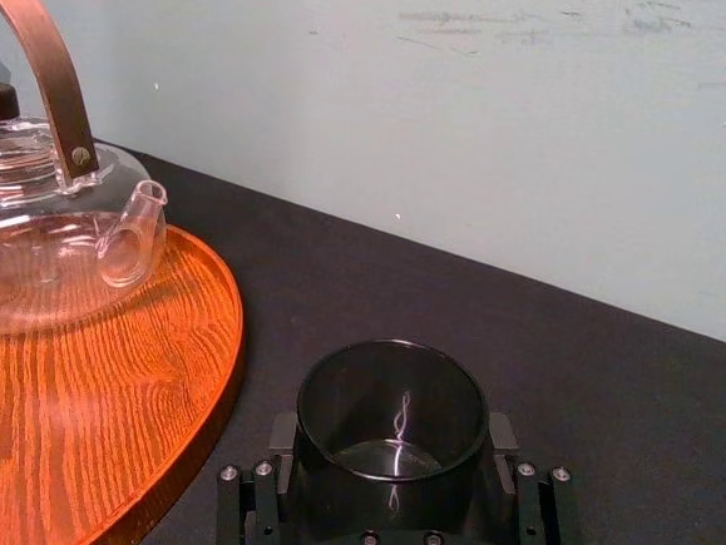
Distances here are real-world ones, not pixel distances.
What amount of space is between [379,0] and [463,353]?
0.247m

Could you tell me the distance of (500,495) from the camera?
151 mm

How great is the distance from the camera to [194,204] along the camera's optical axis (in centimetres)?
45.8

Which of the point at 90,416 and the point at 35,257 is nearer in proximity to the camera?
the point at 90,416

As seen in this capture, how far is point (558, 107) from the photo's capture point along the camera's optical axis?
0.308 m

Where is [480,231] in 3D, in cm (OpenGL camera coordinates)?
(9.0, 3.1, -37.5)

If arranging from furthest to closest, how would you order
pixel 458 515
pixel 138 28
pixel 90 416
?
pixel 138 28
pixel 90 416
pixel 458 515

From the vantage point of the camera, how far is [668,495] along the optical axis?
8.17 inches

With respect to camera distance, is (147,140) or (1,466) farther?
(147,140)

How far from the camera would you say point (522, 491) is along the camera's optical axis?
0.477 ft

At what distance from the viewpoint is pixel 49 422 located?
0.228m

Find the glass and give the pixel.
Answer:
[393,425]

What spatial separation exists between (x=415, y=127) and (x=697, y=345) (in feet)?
0.782

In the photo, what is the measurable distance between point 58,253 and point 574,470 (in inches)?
10.89

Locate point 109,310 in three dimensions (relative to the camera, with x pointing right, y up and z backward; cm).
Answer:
(-15.5, -2.3, -30.4)

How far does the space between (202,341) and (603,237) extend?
264mm

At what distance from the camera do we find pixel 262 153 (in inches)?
18.33

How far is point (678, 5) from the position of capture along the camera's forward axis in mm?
255
